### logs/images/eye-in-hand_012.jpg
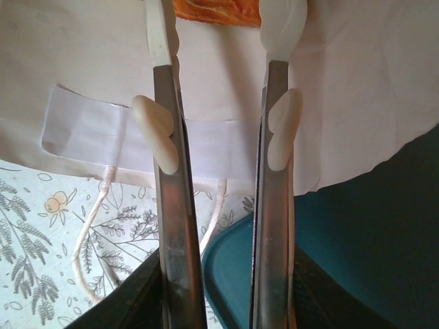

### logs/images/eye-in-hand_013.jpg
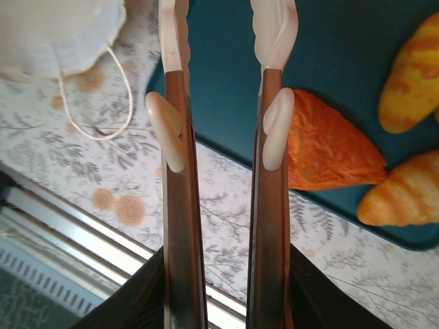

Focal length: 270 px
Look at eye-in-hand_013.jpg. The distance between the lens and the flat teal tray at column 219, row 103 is 32.0cm.
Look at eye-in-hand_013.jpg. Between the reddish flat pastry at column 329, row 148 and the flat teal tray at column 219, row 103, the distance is 13.6cm.
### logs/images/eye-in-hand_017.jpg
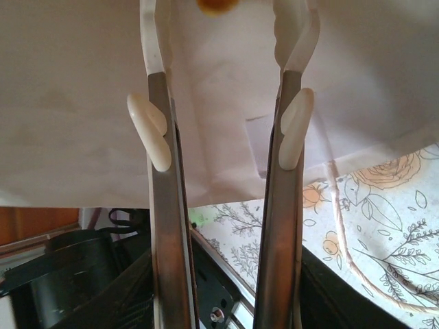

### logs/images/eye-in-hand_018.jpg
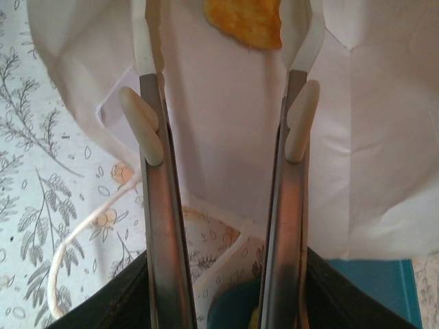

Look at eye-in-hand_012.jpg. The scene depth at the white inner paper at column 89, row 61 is 19.4cm.
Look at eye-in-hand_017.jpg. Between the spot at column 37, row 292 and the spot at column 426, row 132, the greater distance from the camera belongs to the spot at column 37, row 292.
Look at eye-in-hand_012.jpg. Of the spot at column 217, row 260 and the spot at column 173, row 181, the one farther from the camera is the spot at column 217, row 260.
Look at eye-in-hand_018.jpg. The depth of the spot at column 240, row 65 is 24.0cm.
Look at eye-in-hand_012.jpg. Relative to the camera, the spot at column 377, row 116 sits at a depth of 21.0cm.
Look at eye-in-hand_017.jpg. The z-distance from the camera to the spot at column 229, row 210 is 25.1cm.
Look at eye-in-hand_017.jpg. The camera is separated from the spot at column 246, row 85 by 21.7cm.
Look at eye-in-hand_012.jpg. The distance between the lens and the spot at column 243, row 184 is 20.3cm.
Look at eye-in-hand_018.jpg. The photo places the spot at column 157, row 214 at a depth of 7.4cm.
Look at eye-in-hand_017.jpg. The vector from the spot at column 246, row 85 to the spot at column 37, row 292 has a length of 23.3cm.
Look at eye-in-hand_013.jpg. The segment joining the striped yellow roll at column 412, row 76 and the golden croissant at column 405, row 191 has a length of 11.4cm.
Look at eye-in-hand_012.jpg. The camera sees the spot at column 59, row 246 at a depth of 19.1cm.
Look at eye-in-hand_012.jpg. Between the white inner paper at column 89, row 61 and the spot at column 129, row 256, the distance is 14.6cm.
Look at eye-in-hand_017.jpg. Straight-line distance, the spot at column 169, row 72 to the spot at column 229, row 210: 17.3cm.
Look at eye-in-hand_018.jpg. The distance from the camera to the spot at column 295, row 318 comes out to 7.1cm.
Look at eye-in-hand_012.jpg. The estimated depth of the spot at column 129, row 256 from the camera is 19.5cm.
